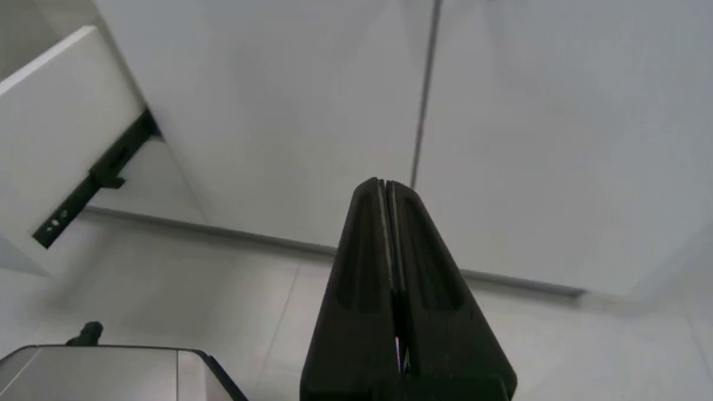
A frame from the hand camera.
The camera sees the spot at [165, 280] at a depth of seventy-six centimetres.
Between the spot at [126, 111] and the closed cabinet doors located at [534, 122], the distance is fifty-two centimetres.
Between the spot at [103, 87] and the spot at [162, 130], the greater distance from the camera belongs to the spot at [162, 130].
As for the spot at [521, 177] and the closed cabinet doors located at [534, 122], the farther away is the spot at [521, 177].
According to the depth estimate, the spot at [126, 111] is fifty-one centimetres from the camera.
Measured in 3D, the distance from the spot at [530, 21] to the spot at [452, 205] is twenty-eight centimetres.
